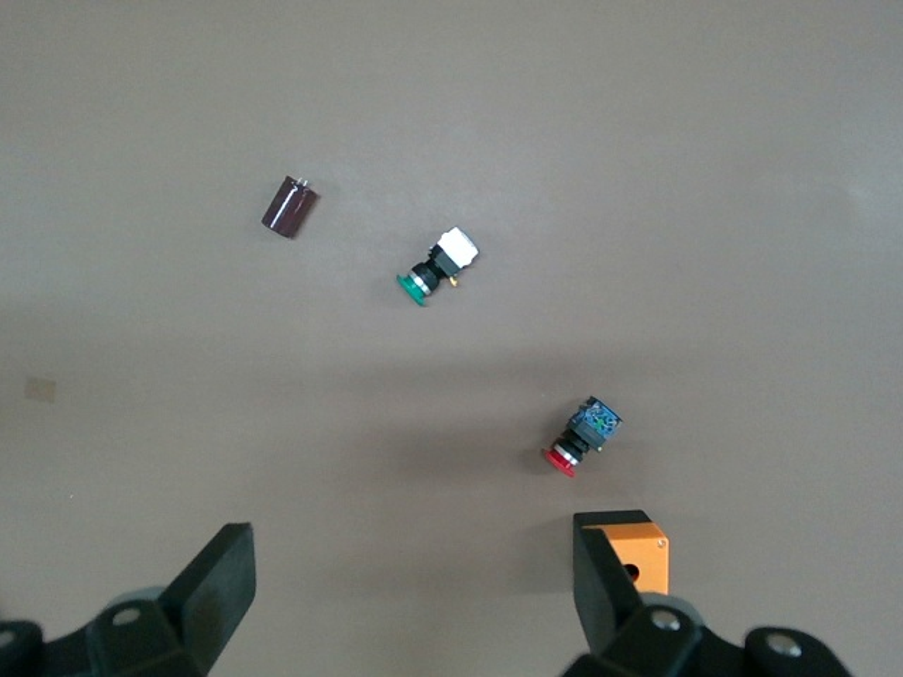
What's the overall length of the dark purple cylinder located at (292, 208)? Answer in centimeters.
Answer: around 5.3 cm
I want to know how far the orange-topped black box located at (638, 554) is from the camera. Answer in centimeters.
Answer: around 51.7 cm
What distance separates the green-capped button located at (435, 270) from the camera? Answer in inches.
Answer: around 20.5 in
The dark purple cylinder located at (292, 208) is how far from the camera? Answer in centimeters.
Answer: around 51.0 cm
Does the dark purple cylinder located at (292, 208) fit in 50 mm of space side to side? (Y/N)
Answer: Y
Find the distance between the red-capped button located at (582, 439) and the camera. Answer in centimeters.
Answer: around 54.3 cm
